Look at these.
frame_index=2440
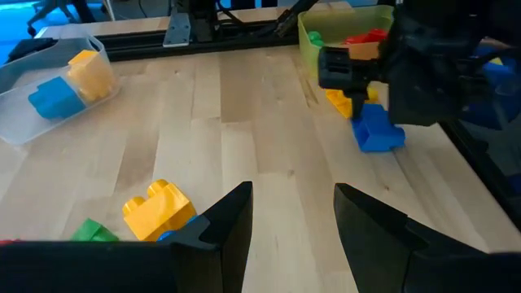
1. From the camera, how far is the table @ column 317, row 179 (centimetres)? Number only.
34.3
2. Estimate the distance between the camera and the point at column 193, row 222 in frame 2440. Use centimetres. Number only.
7.1
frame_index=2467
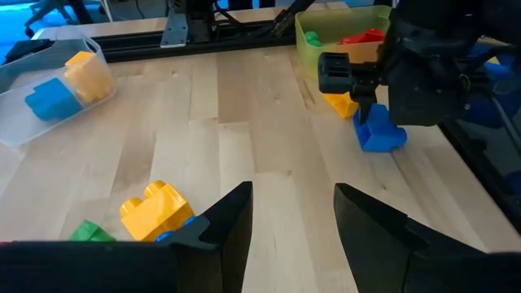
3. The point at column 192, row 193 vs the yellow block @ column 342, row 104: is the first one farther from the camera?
Nope
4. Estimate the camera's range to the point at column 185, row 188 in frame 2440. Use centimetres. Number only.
34.0
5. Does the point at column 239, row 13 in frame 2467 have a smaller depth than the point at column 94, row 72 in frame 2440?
Nope
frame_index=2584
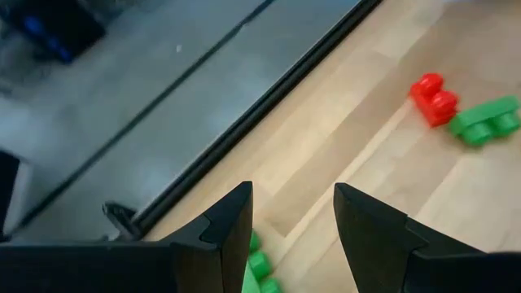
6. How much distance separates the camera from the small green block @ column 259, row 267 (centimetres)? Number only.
29.3
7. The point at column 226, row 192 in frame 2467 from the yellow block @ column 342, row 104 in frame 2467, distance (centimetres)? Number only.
22.0
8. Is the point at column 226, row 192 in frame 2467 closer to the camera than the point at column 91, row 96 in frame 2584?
Yep
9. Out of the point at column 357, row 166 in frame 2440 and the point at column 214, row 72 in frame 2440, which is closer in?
point at column 357, row 166 in frame 2440
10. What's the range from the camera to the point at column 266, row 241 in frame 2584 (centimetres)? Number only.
32.8
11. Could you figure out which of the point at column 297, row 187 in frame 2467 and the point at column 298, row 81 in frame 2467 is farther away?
point at column 298, row 81 in frame 2467
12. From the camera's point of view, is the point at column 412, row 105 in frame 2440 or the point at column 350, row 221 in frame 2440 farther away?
point at column 412, row 105 in frame 2440
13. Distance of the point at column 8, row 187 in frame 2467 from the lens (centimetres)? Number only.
34.8
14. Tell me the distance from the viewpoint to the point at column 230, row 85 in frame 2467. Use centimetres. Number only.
46.7
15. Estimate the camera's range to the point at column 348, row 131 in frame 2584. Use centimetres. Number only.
36.9
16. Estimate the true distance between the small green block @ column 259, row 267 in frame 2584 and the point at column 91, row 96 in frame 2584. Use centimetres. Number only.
222.2
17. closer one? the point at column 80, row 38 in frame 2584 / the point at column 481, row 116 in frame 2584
point at column 481, row 116 in frame 2584
